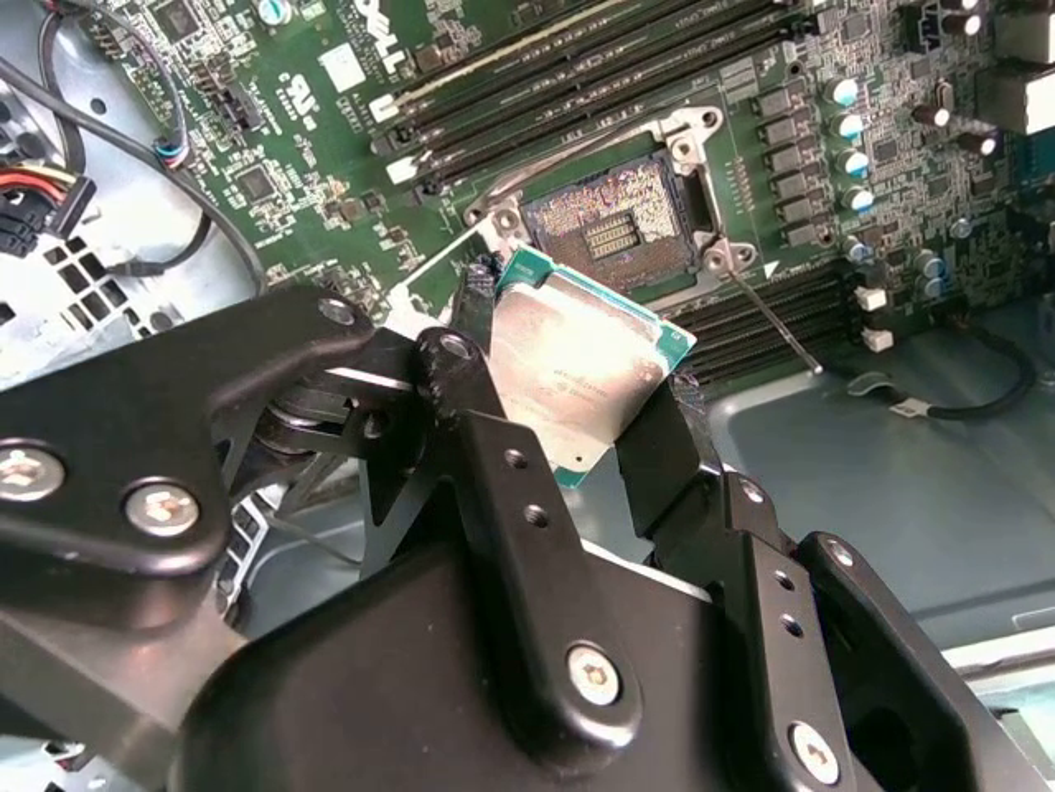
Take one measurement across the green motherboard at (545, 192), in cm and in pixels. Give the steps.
Actual size ≈ 31.6 cm
Endpoints: (208, 192), (1021, 192)
Size in pixels = 1021 − 208 = 813 px
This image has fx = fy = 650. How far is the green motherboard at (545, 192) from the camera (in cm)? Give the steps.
Depth = focal length × actual size / size in pixels = 650 × 31.6 / 813 = 25.3 cm
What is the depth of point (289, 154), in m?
0.247
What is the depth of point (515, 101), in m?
0.233
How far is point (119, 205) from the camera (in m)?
0.269
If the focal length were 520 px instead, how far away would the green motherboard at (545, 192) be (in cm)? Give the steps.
Depth = focal length × actual size / size in pixels = 520 × 31.6 / 813 = 20.2 cm
